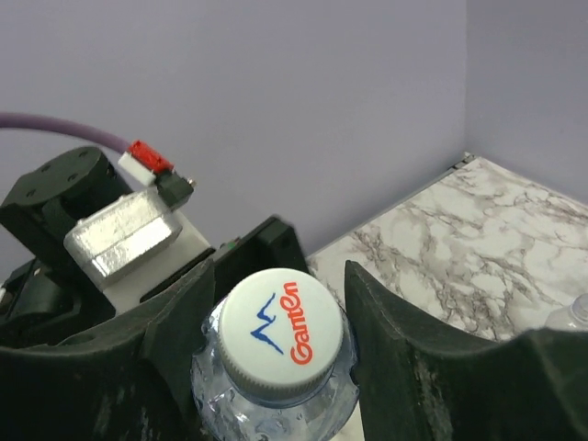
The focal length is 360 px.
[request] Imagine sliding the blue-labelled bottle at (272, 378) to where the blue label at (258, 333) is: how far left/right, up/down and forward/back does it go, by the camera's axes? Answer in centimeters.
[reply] 0.4 centimeters left / 1.0 centimeters up / 0.7 centimeters forward
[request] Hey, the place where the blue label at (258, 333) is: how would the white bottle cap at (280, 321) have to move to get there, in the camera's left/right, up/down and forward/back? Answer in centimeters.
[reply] 0.6 centimeters left / 0.3 centimeters down / 0.2 centimeters back
